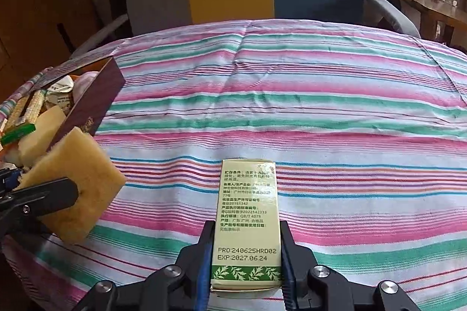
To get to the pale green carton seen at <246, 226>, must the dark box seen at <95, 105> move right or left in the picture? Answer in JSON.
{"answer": "right"}
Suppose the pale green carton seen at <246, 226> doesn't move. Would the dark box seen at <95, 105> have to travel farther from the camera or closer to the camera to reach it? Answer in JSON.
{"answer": "closer"}
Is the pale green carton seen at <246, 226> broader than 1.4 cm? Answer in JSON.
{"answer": true}
